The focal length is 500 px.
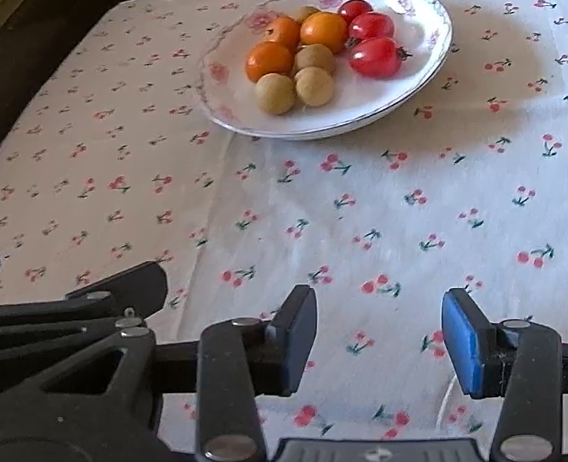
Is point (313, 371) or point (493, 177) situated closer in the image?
point (313, 371)

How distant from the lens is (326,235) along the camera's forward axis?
0.931 ft

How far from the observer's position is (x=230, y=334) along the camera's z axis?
98 mm

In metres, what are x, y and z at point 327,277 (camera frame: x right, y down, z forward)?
(0.023, 0.025, 0.269)

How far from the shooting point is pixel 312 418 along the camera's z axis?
0.230 metres

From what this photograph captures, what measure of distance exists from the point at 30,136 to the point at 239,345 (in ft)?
1.380

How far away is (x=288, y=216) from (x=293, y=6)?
0.201 metres

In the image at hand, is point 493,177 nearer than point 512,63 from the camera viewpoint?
Yes

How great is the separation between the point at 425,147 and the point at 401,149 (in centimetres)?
1.5

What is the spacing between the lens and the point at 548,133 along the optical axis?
0.887 ft

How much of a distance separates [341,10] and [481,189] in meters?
0.186

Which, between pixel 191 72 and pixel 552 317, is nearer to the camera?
pixel 552 317

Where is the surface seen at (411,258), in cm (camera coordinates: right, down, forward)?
(6.6, 1.5, 25.9)

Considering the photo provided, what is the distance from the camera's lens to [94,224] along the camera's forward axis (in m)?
0.343

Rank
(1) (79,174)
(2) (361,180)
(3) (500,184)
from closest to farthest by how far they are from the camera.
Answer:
(3) (500,184) → (2) (361,180) → (1) (79,174)

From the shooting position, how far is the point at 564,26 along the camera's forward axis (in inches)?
12.43

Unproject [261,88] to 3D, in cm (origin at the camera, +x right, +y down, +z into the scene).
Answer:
(-1.7, -9.5, 33.1)

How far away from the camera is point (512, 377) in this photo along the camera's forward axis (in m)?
0.074

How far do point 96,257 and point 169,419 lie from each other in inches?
5.06

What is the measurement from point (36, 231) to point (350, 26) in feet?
0.924

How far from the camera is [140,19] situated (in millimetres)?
509

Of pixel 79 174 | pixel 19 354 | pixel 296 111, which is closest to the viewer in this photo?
pixel 19 354

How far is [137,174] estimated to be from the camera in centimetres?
35.9
